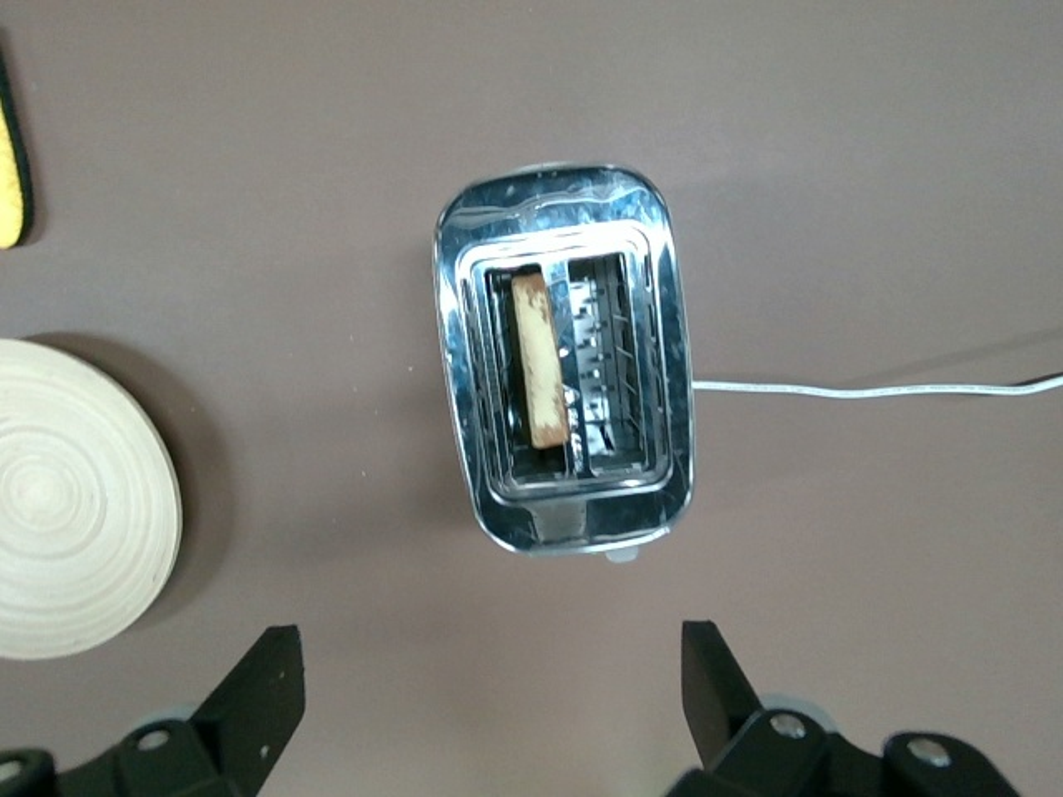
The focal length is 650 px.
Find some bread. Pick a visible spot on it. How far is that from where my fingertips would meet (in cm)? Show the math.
Where the fingertips would meet: at (493, 635), depth: about 16.4 cm
Bread: at (535, 359), depth: about 41.7 cm
Ahead = object depth - fingertip depth = 41.7 - 16.4 = 25.3 cm
Right of the fingertips: about 1.1 cm
Down from the fingertips: about -8.7 cm
Straight-line distance = sqrt(ahead^2 + right^2 + down^2) = sqrt(25.3^2 + 1.1^2 + (-8.7)^2) = 26.8 cm
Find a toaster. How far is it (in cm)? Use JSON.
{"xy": [565, 498], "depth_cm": 41.8}
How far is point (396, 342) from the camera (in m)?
0.58
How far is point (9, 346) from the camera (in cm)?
55.6
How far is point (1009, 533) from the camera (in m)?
0.60
